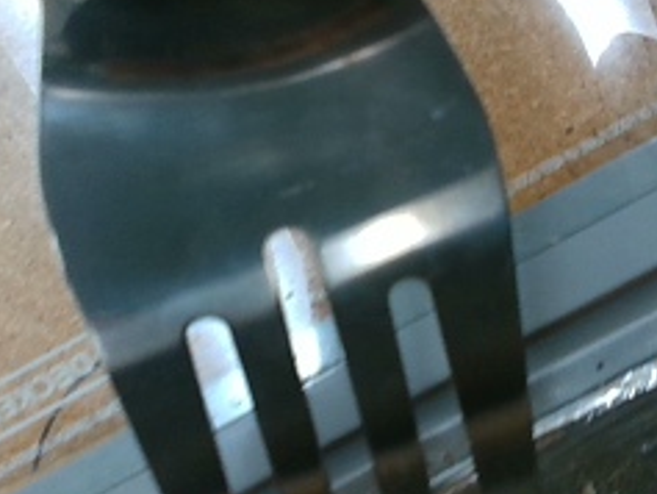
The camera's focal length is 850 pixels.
(1) Estimate the distance from the camera to the surface at (x=547, y=228). Use centimetres. No need to be exact. Spell it out.
Solution: seventeen centimetres
(2) What is the distance between the camera and the surface at (x=553, y=334) (centimetres)? No need to be exact. Spell it out.
Solution: seventeen centimetres
(3) Roughly how far is the surface at (x=608, y=151) from the surface at (x=553, y=334) in the actual scene (centimetres)? No need to be exact. Spell it out.
Solution: four centimetres
(4) Is the surface at (x=1, y=192) out past 50 centimetres from the camera?
Solution: no
(5) Estimate the distance from the camera to the surface at (x=6, y=67). Use centimetres. No need to be exact. Spell it out.
Solution: twenty-three centimetres
